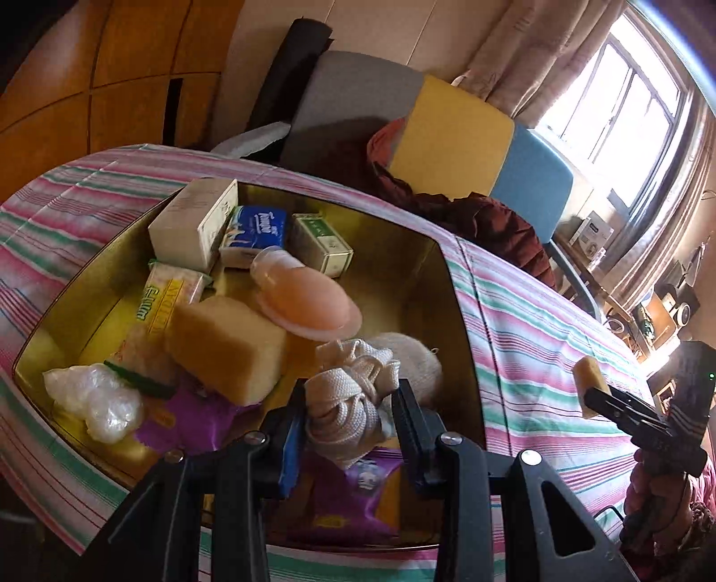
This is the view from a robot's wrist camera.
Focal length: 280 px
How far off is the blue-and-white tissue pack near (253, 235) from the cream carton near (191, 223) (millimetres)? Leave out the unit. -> 57
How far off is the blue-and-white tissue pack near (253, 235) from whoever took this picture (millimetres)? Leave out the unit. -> 220
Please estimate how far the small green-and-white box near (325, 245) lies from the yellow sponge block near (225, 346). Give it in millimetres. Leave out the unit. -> 141
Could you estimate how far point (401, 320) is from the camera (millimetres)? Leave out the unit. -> 256
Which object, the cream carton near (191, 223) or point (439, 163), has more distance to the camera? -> point (439, 163)
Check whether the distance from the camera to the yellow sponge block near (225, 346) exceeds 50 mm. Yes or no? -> yes
